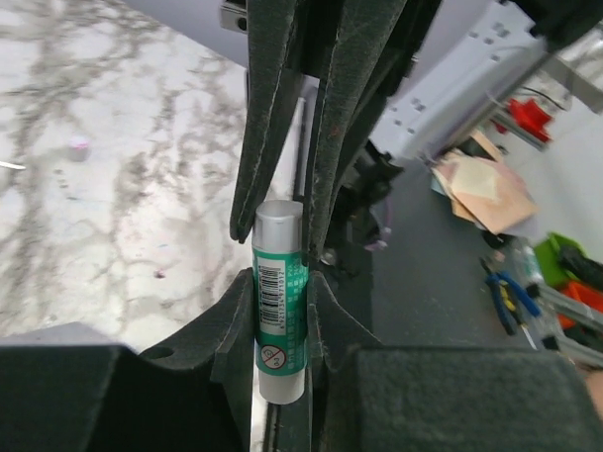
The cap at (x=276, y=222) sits 120 mm from the camera.
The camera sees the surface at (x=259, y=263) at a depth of 127 mm.
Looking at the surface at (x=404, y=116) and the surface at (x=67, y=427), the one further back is the surface at (x=404, y=116).
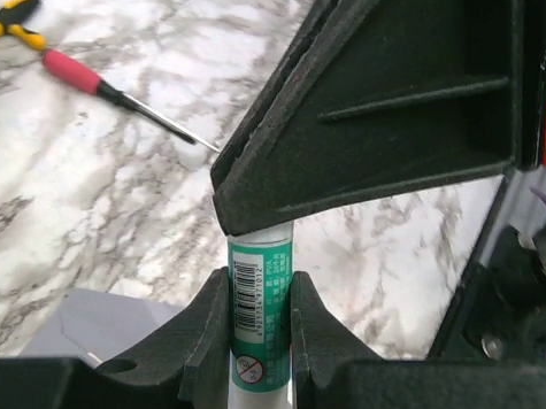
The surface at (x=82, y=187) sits 406 mm from the camera.
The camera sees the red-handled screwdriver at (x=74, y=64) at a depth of 443 mm.
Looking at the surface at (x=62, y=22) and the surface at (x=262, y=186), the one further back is the surface at (x=62, y=22).
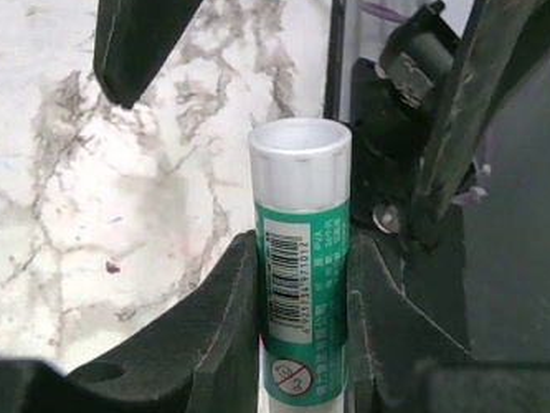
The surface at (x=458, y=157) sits 112 mm from the camera.
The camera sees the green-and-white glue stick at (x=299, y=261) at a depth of 127 mm.
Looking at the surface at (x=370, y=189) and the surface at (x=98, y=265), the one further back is the surface at (x=370, y=189).
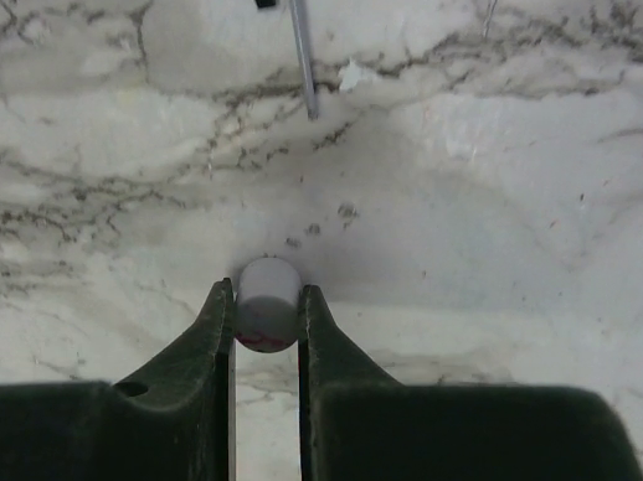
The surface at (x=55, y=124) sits 128 mm from the camera.
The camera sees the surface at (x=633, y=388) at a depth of 171 mm.
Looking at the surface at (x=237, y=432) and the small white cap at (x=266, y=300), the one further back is the small white cap at (x=266, y=300).
